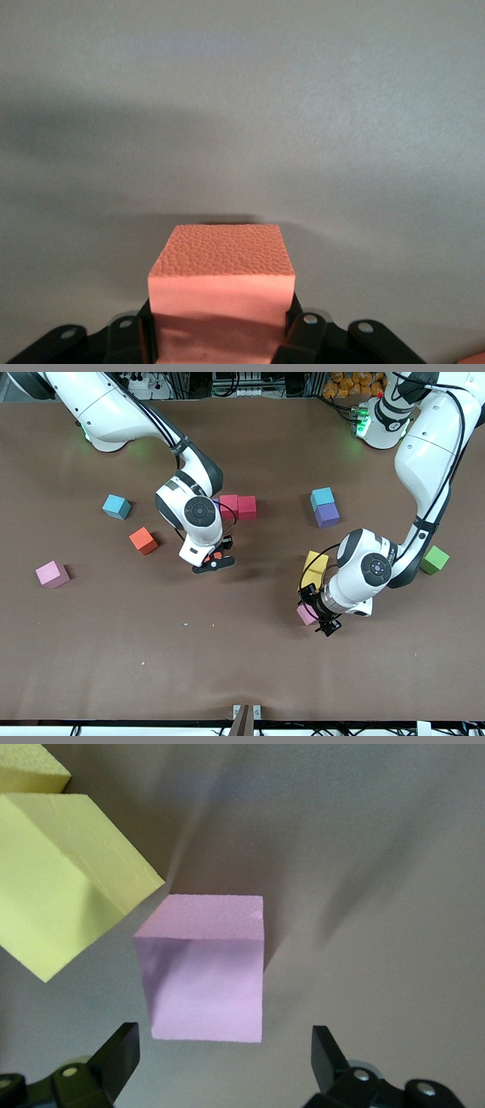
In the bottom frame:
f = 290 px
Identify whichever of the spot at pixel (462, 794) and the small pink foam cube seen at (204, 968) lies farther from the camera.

The spot at pixel (462, 794)

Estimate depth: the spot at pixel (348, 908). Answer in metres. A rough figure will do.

0.19 m

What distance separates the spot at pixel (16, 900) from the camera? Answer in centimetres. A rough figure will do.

13 cm

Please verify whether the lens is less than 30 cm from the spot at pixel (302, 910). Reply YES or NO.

YES

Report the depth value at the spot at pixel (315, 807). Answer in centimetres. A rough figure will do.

16 cm

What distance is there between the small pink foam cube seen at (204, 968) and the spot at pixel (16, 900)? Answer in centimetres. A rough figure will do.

9 cm

